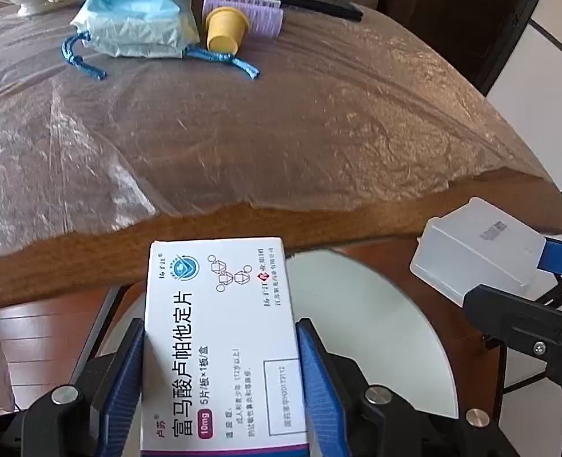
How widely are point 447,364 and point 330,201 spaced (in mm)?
173

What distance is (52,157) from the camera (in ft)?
0.486

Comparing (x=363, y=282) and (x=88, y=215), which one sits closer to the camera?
(x=88, y=215)

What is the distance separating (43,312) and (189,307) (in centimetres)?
98.1

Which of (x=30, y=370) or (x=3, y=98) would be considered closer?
(x=3, y=98)

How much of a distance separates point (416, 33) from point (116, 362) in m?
1.814

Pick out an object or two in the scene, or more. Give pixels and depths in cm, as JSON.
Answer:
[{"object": "medicine box", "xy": [223, 376], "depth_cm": 8.1}]

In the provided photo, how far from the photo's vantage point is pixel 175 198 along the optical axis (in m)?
0.151

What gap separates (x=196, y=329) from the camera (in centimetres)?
8.7

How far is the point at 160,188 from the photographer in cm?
15.2

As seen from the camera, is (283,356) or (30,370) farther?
(30,370)

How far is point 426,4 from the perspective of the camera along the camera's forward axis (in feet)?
4.254

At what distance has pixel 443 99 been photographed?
0.307 meters

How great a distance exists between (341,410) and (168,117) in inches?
6.81

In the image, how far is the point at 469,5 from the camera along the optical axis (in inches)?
51.39

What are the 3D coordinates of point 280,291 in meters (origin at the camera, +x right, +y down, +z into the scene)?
(0.000, 0.018, 0.098)

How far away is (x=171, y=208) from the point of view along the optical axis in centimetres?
14.7

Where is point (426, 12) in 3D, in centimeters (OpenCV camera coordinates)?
(73.6, -100.9, 133.3)
